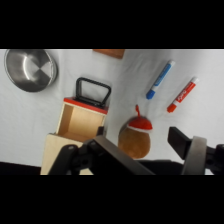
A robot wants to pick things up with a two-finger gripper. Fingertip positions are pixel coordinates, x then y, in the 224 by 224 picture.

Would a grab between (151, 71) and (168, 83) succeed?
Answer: Yes

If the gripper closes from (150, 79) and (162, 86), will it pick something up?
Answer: Yes

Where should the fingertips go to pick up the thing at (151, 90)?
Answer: [[153, 76], [163, 83]]

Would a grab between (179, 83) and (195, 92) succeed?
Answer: Yes

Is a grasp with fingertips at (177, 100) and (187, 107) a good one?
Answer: No

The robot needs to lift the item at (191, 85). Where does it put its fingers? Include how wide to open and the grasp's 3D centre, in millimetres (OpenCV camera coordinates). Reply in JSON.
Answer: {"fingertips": [[176, 91], [186, 99]], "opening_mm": 39, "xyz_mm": [214, -56, 375]}

